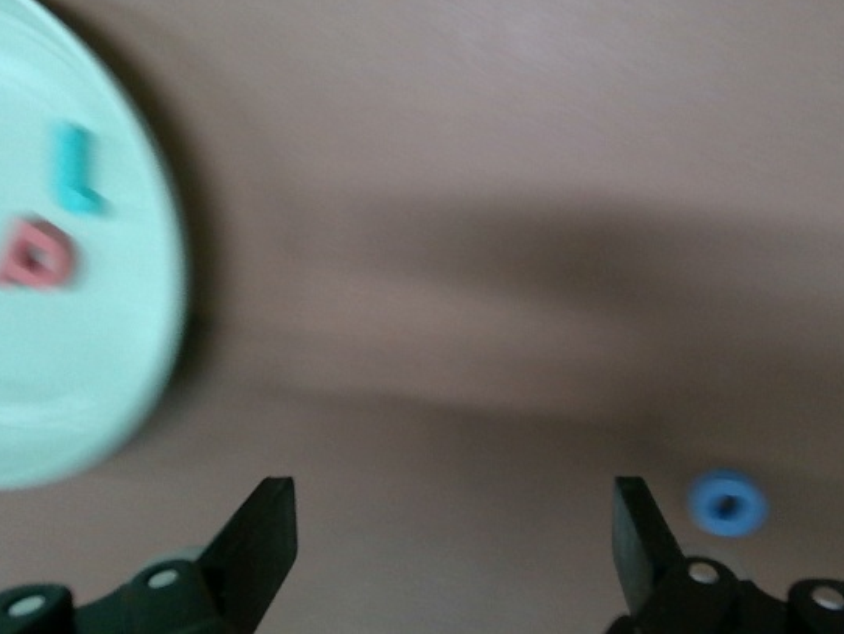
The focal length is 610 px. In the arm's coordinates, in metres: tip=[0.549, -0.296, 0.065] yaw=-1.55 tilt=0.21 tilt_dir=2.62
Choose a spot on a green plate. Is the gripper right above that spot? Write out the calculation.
Green plate: pixel (84, 345)
Spot straight below the gripper: (485, 380)
Error right in the picture ≈ -0.159 m
Error up in the picture ≈ 0.012 m
Picture right, in the arm's axes = (cos(yaw), sin(yaw)) = (cos(-1.55), sin(-1.55)) = (0.021, -1.000)
Picture up, in the arm's axes = (-sin(yaw), cos(yaw)) = (1.000, 0.021)
Move = error right × picture right + error up × picture up = -0.159 × (0.021, -1.000) + 0.012 × (1.000, 0.021) = (0.009, 0.159) m
New position = tip + move = (0.549, -0.296) + (0.009, 0.159) = (0.558, -0.137) m
Length of the move = √(0.009² + 0.159²) = 0.159 m
Lined up (within 0.02 m)? 0.159 ≥ 0.02, so no
